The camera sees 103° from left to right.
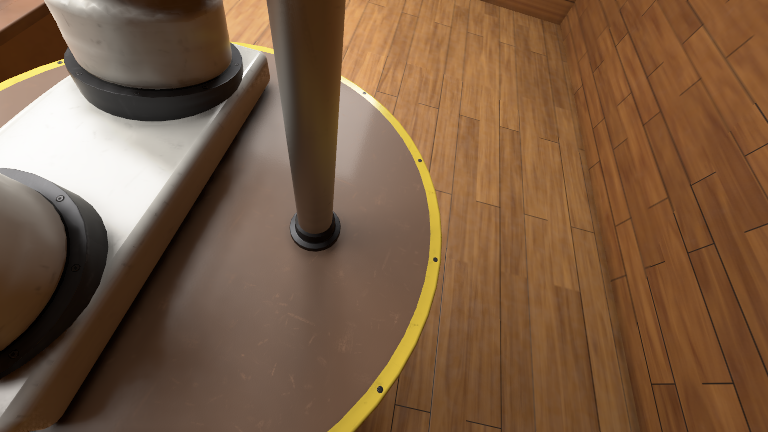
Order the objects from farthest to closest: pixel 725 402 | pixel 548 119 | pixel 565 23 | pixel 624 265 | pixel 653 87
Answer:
pixel 565 23 > pixel 548 119 > pixel 653 87 > pixel 624 265 > pixel 725 402

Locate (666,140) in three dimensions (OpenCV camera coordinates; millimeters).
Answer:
(1263, -338, 1367)

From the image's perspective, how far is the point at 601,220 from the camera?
5.318ft

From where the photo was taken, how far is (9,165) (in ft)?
0.89

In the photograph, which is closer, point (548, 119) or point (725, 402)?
point (725, 402)

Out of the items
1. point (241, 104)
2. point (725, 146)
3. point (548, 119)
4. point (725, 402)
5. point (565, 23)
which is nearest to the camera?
point (241, 104)

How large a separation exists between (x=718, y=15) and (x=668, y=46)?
0.685 feet

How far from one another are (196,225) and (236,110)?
0.473 feet

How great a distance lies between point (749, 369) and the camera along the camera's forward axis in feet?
2.97

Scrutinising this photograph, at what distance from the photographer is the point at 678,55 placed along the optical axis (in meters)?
1.42

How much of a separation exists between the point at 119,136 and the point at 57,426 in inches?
9.86

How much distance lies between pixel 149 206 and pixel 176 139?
80 millimetres

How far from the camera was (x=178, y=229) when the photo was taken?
0.32 meters

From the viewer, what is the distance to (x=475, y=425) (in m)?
1.07

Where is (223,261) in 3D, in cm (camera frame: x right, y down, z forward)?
(-16.3, 4.6, 31.1)

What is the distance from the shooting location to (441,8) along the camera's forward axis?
2.44 metres

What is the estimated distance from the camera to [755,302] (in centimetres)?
93.1

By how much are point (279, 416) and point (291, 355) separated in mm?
47

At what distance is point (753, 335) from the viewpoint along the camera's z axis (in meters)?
0.92

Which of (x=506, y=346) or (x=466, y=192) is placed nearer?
(x=506, y=346)

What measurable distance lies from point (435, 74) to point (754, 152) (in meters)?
1.52

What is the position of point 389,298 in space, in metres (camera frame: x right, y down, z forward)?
(0.006, 0.087, 0.322)

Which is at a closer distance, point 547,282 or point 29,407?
point 29,407
